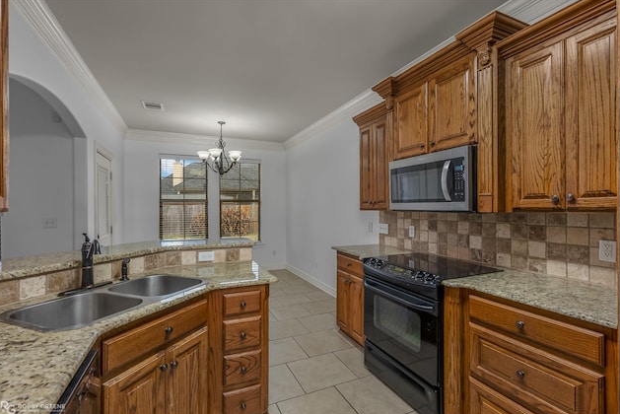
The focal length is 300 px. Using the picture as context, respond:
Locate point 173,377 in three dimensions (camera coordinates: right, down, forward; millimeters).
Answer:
(-689, 861, 1530)

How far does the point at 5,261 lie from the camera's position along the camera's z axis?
5.44 ft

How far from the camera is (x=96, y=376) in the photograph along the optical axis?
46.6 inches

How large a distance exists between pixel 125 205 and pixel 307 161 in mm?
3348

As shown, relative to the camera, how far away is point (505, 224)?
7.33ft

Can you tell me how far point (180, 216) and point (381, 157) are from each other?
429 centimetres

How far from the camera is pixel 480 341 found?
5.71 feet

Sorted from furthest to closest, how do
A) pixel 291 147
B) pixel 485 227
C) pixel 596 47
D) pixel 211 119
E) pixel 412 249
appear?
pixel 291 147, pixel 211 119, pixel 412 249, pixel 485 227, pixel 596 47

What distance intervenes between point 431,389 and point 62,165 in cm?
402

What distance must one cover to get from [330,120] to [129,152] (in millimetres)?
3658

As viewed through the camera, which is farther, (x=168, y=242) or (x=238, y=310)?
(x=168, y=242)

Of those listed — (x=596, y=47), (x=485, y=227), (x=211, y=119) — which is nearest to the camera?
(x=596, y=47)

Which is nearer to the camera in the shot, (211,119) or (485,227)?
(485,227)

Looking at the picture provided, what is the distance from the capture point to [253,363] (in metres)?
1.91

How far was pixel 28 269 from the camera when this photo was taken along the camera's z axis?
4.89 ft

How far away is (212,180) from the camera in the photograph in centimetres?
602

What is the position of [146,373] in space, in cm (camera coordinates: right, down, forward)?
(-75, 76, 138)

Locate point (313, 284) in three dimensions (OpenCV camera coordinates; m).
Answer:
(0.07, 1.33, 5.21)

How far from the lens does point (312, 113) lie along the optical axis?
15.0 ft

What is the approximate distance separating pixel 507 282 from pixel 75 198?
398 cm

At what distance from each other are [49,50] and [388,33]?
273 cm

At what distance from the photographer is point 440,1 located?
6.78 feet

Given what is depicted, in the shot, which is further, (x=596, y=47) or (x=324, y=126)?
(x=324, y=126)
